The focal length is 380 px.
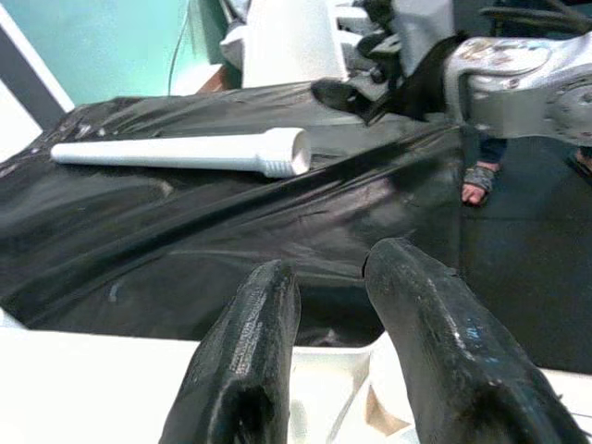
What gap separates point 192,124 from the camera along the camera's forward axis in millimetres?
494

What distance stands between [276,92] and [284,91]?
12 millimetres

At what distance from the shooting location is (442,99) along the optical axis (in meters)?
0.29

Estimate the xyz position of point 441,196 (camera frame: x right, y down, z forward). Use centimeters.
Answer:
(11.5, -2.0, 30.5)

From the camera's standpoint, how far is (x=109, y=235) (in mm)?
348

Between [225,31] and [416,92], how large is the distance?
935mm

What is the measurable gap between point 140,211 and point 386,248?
329mm

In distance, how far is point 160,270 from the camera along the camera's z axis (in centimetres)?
30.2

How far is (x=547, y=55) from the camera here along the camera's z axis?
226 mm

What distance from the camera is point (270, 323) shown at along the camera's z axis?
0.07 meters

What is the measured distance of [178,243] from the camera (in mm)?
321

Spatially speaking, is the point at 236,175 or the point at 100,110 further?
the point at 100,110

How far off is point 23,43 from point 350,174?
673mm

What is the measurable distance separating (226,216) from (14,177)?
0.35 m

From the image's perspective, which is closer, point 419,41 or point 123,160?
point 419,41

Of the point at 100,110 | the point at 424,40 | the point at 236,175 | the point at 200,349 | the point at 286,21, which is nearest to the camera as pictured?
the point at 200,349

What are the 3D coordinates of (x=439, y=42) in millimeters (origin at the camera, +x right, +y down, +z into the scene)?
(101, -130, 269)

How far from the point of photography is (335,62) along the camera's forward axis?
0.84 metres

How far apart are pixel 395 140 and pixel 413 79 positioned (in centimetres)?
8.3

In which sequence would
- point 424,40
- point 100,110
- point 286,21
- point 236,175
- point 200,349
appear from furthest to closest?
point 286,21 → point 100,110 → point 236,175 → point 424,40 → point 200,349

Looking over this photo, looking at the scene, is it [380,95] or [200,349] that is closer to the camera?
[200,349]

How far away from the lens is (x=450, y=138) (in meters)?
0.36

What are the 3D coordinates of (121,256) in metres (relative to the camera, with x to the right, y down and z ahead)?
(-0.155, 0.031, 0.323)
